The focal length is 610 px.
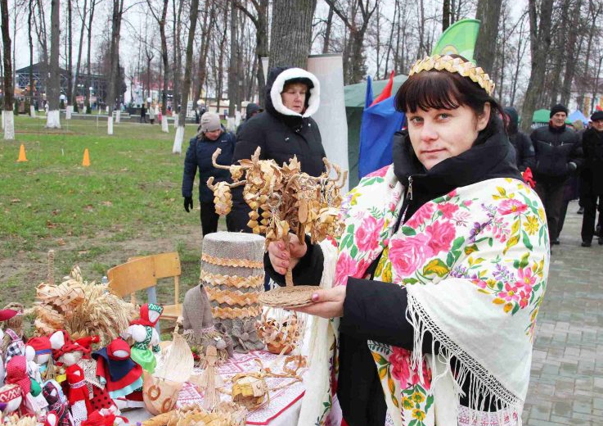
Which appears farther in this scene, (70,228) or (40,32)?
(40,32)

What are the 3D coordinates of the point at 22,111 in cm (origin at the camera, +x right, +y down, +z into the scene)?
(-2064, -753, 4497)

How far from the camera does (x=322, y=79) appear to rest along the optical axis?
614 cm

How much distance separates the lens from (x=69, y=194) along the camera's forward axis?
11.0 metres

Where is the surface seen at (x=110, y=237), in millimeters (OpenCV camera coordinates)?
(-2618, 343, 8327)

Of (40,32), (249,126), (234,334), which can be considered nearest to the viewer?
(234,334)

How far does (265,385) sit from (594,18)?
26.4 metres

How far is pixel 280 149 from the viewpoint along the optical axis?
4.36m

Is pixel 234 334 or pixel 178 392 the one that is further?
pixel 234 334

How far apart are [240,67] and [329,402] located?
132ft

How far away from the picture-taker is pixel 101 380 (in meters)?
2.14

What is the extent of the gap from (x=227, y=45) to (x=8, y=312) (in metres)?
38.2

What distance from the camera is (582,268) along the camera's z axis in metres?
8.65

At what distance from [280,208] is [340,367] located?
55cm

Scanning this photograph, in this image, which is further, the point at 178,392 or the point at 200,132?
the point at 200,132

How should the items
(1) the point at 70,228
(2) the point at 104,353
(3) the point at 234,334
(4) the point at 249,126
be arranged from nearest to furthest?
(2) the point at 104,353 → (3) the point at 234,334 → (4) the point at 249,126 → (1) the point at 70,228

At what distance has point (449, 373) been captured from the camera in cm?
164

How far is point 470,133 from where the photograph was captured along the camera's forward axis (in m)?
1.69

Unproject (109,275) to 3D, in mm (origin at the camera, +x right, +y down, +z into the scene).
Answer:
(-1054, 343, 3321)

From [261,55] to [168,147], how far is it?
32.6 feet

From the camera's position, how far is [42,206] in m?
9.74

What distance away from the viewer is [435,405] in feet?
5.44

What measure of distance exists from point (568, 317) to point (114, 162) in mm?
12742
